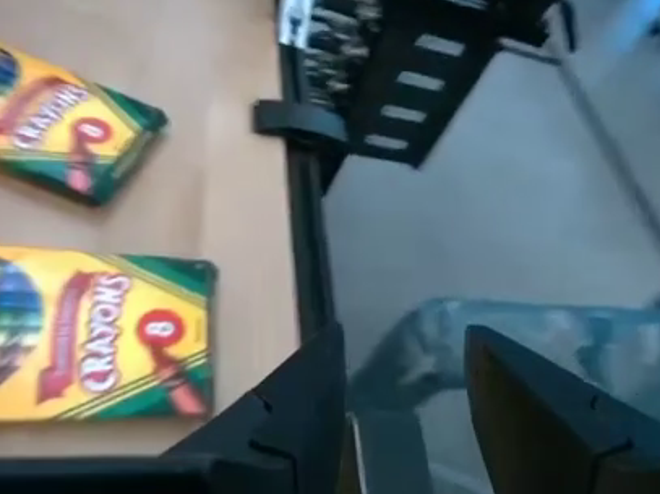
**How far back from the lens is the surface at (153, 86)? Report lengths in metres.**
0.311 metres

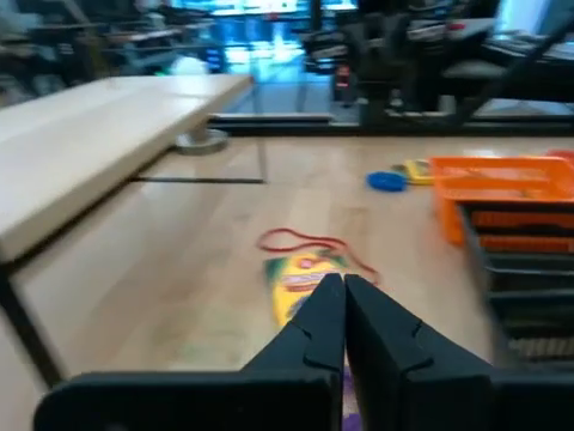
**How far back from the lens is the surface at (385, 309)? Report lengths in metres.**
0.081 metres

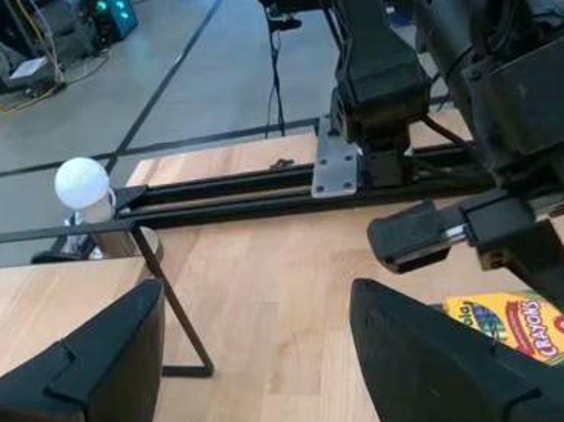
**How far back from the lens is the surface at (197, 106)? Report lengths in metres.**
3.024 metres

